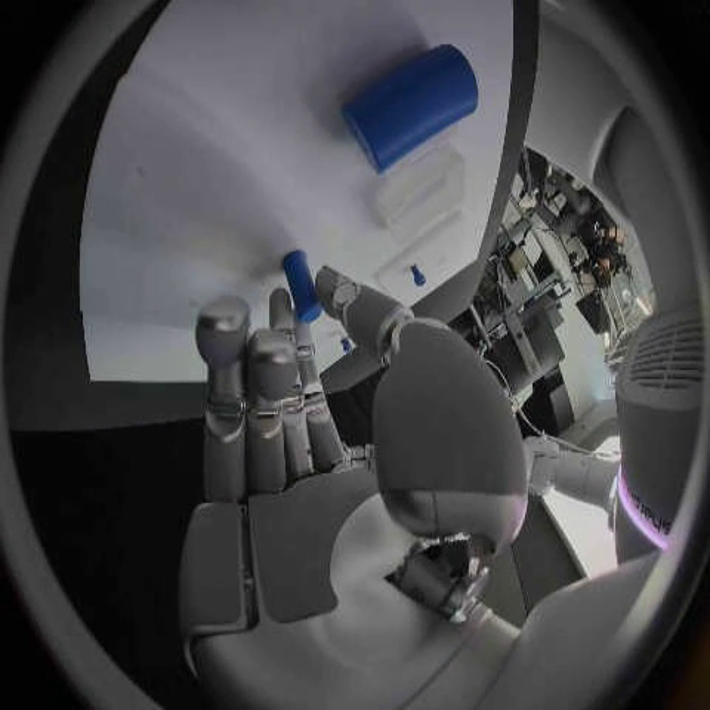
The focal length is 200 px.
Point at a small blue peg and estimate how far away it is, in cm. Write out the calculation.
Position in the image: (302, 286)
Opposite edges: (292, 251), (311, 321)
Apparent span = sqrt((311 - 292)^2 + (321 - 251)^2) = 73 px
Real span ≈ 4.3 cm
Distance from the camera = focal length * real span / apparent span = 200 * 4.3 / 73 = 11.8 cm
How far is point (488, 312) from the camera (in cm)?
143.2
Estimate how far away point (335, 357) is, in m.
0.41
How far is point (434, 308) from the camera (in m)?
0.45
